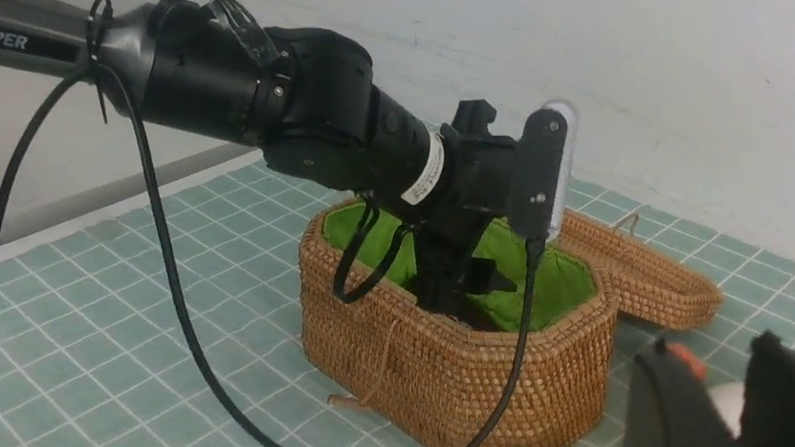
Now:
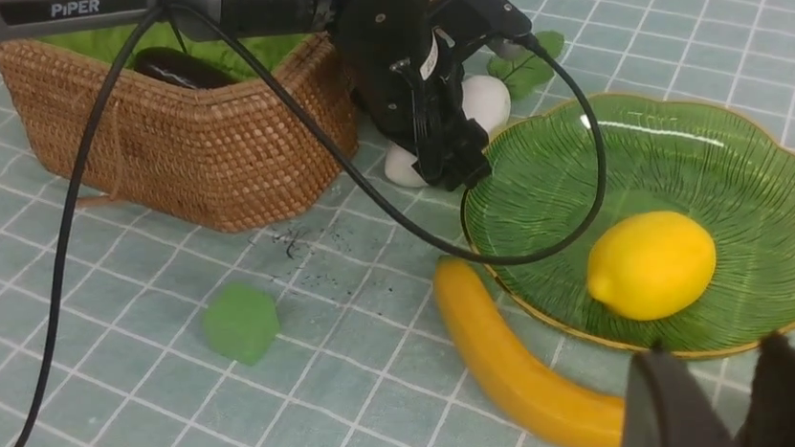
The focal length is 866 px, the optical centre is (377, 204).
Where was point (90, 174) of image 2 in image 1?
[346, 375]
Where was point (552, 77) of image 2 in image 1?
out of view
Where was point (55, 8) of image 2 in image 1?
moved
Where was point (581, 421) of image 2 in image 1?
out of view
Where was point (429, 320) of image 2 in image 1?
out of view
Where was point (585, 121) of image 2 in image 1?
out of view
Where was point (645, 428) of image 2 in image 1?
on the gripper
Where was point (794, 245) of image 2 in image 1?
out of view
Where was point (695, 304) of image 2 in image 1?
out of view
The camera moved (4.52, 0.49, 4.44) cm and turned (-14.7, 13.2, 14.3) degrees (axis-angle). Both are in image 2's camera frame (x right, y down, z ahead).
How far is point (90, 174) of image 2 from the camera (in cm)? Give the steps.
Match in image 1: (346, 375)
Lens distortion: small
Without the rotation = (346, 375) rotated by (14.7, -13.2, -14.3) degrees = (161, 181)
Shift in x = 161 - 90 = 71 px
Pixels from centre = 161 - 377 = -216 px
Depth = (focal length · move right - pixels from centre · move ahead) / shift = (866 · 4.52 - (-216) · 4.44) / 71 = (3914.32 - (-959.04)) / 71 = 4873.36 / 71 = 68.6 cm
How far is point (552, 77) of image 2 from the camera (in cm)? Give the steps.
Match in image 1: out of view, so can't triangulate
Depth ≈ 76.9 cm
